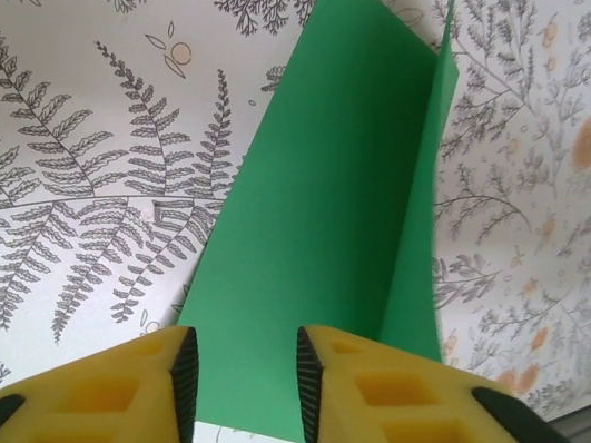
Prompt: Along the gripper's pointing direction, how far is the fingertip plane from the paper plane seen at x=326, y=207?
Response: 10.6cm

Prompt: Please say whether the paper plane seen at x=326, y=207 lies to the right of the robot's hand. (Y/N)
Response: Y

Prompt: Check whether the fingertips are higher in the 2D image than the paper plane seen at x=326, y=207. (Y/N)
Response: N

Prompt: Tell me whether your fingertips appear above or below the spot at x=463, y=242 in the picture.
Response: below

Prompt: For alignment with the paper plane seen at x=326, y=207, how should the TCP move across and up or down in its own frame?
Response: 3.8cm right; 2.4cm down

